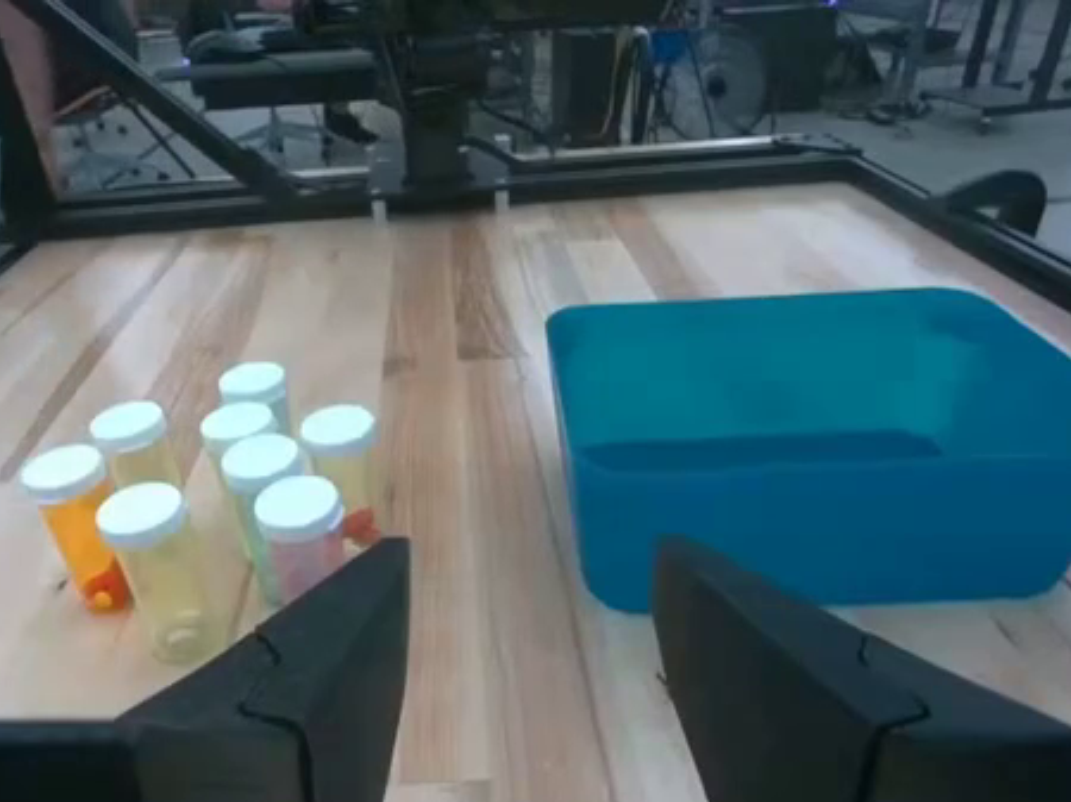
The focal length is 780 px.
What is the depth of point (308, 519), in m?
0.236
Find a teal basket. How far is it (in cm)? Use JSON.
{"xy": [862, 436], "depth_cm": 35.8}
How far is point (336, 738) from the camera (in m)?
0.067
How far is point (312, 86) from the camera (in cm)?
107.4
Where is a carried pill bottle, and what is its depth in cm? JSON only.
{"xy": [63, 477], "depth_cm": 26.2}
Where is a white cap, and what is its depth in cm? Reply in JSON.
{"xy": [301, 512], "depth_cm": 23.9}
